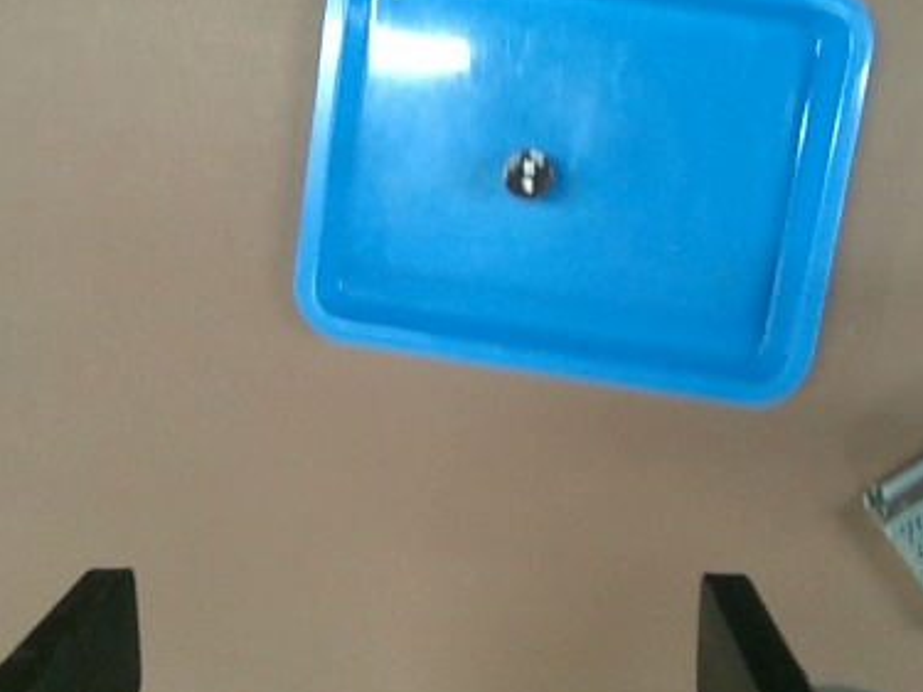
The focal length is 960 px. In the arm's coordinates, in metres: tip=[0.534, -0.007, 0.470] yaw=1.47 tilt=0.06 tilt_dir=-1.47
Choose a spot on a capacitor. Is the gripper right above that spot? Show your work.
Capacitor: at (527, 176)
Where the gripper would land: (505, 289)
Offset right in the picture ≈ 0.017 m
Offset up in the picture ≈ 0.075 m
Picture right, in the arm's axes = (cos(yaw), sin(yaw)) = (cos(1.47), sin(1.47)) = (0.101, 0.995)
Picture up, in the arm's axes = (-sin(yaw), cos(yaw)) = (-0.995, 0.101)
Move = offset right × picture right + offset up × picture up = 0.017 × (0.101, 0.995) + 0.075 × (-0.995, 0.101) = (-0.073, 0.024) m
New position = tip + move = (0.534, -0.007) + (-0.073, 0.024) = (0.461, 0.017) m
Length of the move = √((-0.073)² + 0.024²) = 0.077 m
Lined up (within 0.02 m)? 0.077 ≥ 0.02, so no
